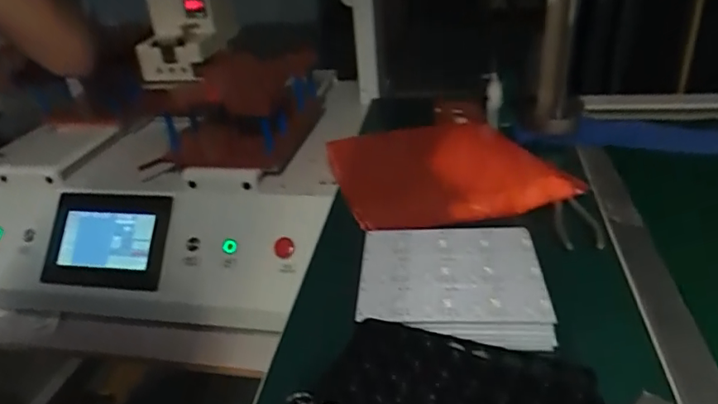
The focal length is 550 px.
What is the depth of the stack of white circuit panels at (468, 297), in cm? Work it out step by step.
Edges: (355, 309), (557, 317)
Physical size ≈ 20.6 cm
Apparent size = √((557 - 355)² + (317 - 309)²) = 202 px
Distance = focal length × physical size / apparent size = 550 × 20.6 / 202 = 56.1 cm
